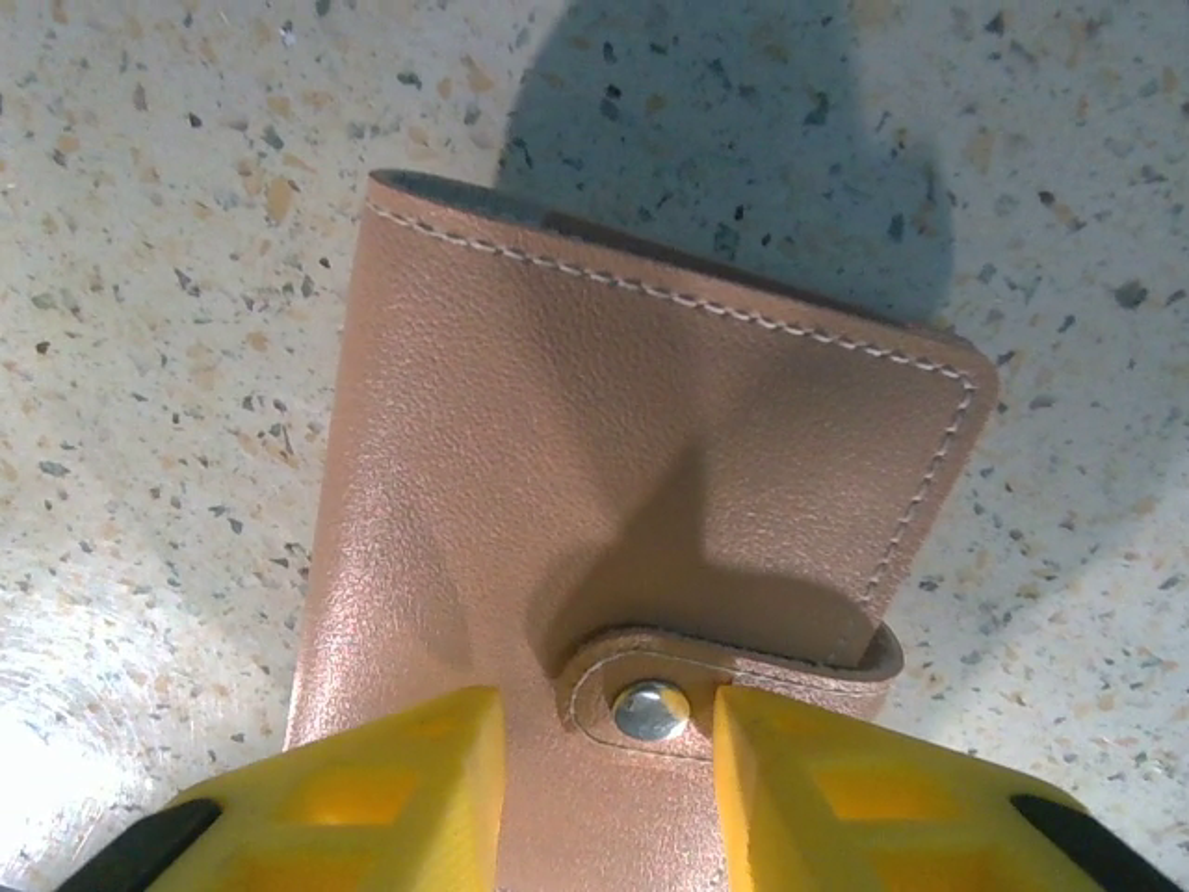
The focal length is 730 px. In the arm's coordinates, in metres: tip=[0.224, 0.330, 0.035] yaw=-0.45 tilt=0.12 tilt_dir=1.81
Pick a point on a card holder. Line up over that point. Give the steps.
Card holder: pixel (615, 446)
Where the gripper would land: (608, 723)
Gap right in the image ≈ 0.001 m
Gap up in the image ≈ 0.038 m
Image right, in the arm's axes = (cos(yaw), sin(yaw)) = (cos(-0.45), sin(-0.45)) = (0.900, -0.435)
Image up, in the arm's axes = (-sin(yaw), cos(yaw)) = (0.435, 0.900)
Move = gap right × image right + gap up × image up = 0.001 × (0.900, -0.435) + 0.038 × (0.435, 0.900) = (0.017, 0.034) m
Target = tip + move = (0.224, 0.330) + (0.017, 0.034) = (0.241, 0.364) m
Distance to move = √(0.017² + 0.034²) = 0.038 m
Lined up to begin with (within 0.02 m)? 0.038 ≥ 0.02, so no
